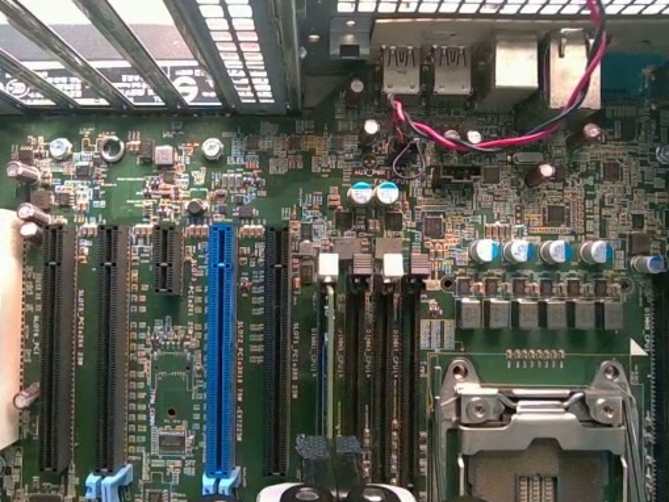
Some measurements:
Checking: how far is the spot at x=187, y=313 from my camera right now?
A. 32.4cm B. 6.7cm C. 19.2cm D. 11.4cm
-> C
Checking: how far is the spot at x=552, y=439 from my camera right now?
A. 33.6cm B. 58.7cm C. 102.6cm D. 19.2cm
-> D
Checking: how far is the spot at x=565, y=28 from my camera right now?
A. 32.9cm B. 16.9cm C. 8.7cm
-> B
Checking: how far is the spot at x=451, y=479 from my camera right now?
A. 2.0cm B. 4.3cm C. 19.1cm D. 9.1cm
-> C
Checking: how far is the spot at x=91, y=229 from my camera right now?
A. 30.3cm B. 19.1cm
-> B
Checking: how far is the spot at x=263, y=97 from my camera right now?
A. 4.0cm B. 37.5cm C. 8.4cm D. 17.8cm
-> D
